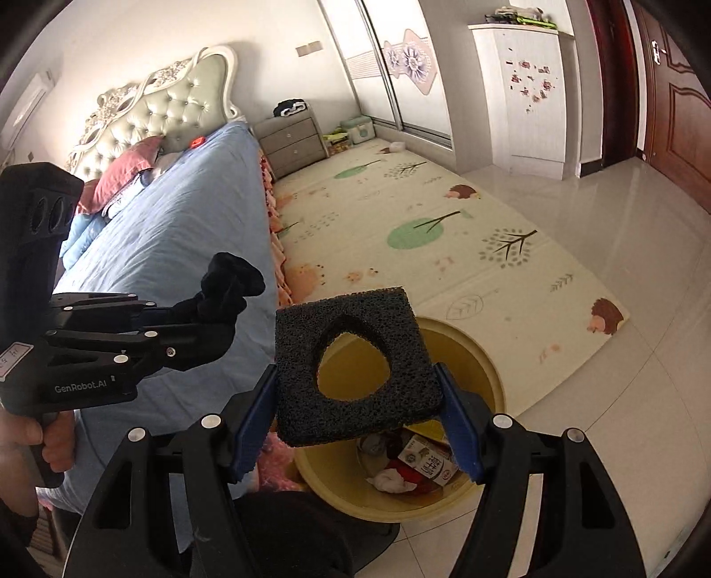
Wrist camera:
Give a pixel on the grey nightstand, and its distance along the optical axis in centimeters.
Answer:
column 291, row 138, 158.5 cm
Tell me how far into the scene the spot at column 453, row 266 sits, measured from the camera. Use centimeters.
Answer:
About 78.7 cm
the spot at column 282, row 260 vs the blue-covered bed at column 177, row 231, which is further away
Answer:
The spot at column 282, row 260
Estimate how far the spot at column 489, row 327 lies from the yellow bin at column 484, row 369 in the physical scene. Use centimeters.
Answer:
About 35.7 cm
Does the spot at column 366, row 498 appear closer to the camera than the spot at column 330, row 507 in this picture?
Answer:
No
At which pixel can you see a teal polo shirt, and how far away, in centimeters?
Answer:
I'd need a view that shows the teal polo shirt, and this one doesn't.
